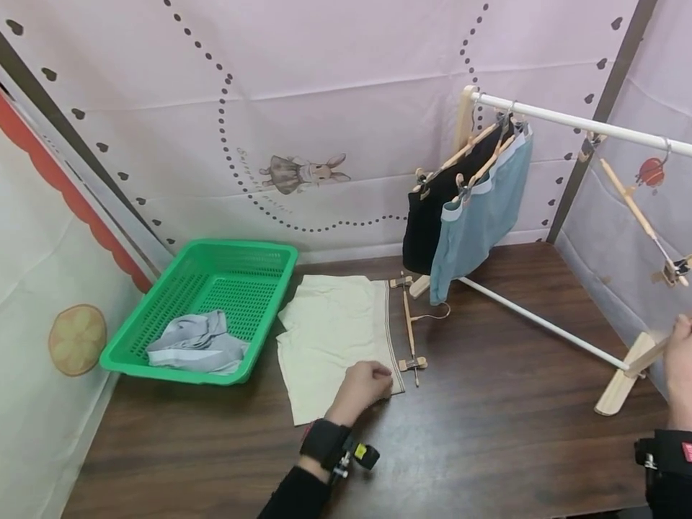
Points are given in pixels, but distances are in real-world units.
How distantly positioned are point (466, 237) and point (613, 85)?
0.420 meters

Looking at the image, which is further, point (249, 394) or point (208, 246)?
point (208, 246)

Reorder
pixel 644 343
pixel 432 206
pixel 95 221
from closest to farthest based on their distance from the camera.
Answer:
pixel 432 206, pixel 644 343, pixel 95 221

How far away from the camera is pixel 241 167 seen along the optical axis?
686mm

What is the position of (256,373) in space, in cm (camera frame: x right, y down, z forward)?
(-16.7, 24.0, 67.9)

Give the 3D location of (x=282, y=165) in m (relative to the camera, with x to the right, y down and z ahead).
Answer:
(-0.120, -0.201, 0.684)

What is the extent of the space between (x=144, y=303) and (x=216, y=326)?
143 millimetres

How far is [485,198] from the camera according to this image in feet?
1.785

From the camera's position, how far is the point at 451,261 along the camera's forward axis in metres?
0.546

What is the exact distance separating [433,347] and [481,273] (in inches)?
10.36

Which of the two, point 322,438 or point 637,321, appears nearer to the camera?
point 322,438

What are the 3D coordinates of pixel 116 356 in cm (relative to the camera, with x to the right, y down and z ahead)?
(-40.2, 18.9, 65.3)

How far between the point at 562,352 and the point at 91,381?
2.826 ft

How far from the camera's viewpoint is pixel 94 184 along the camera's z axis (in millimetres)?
695

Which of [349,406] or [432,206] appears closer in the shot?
[349,406]

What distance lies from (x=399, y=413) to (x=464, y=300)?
306 millimetres

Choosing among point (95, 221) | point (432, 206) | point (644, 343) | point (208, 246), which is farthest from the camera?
point (208, 246)

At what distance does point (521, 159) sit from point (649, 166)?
206mm

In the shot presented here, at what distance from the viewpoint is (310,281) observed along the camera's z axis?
0.828m

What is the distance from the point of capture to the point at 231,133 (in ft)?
2.077

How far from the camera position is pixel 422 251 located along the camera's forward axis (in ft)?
1.933

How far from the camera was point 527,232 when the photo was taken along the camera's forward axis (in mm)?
851

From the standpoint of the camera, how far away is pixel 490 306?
74.1cm
